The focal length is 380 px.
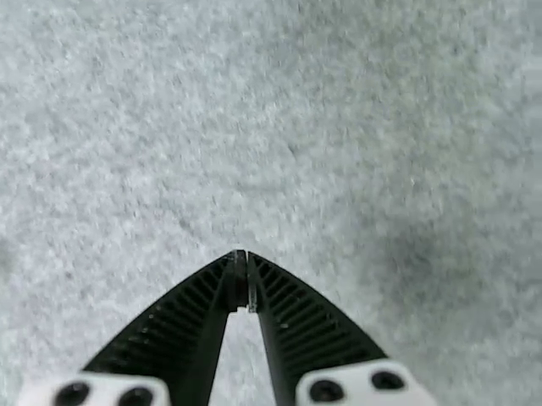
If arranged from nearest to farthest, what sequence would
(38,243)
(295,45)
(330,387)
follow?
(330,387)
(295,45)
(38,243)

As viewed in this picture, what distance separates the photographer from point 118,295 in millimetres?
235

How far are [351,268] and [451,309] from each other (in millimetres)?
63

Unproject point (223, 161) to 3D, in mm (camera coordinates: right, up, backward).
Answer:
(-20, 20, -214)

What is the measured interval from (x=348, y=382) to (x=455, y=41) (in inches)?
7.27

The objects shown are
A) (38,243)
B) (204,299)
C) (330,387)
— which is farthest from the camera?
(38,243)

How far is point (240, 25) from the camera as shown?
0.198 m

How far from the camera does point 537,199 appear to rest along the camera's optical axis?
209 millimetres

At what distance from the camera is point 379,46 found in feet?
0.647

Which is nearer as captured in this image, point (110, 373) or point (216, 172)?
point (110, 373)

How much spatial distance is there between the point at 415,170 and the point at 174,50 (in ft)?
0.470

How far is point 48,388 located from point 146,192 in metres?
0.156

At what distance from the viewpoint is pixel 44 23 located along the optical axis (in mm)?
202

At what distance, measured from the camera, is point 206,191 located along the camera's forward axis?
21.8 centimetres

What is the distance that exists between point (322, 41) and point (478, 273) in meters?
0.156

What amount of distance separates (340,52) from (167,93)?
0.093 m

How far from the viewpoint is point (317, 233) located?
0.221 meters

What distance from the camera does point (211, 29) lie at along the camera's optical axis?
19.9cm

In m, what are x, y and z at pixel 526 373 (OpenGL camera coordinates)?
(0.162, -0.107, -0.234)

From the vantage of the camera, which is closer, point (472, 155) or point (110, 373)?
point (110, 373)

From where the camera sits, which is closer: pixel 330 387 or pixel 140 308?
pixel 330 387

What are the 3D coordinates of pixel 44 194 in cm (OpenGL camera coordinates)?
(-12.5, 0.2, -22.4)

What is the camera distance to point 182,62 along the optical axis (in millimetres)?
203
